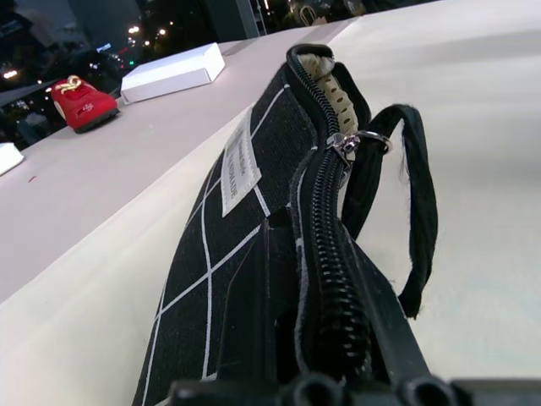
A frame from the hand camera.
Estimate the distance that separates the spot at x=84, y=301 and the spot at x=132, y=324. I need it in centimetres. 4.9
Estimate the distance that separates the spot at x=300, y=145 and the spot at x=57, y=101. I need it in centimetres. 57.9
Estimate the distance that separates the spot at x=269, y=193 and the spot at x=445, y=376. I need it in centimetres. 8.6
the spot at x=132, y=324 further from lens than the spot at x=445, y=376 Yes
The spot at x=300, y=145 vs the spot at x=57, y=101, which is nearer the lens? spot at x=300, y=145
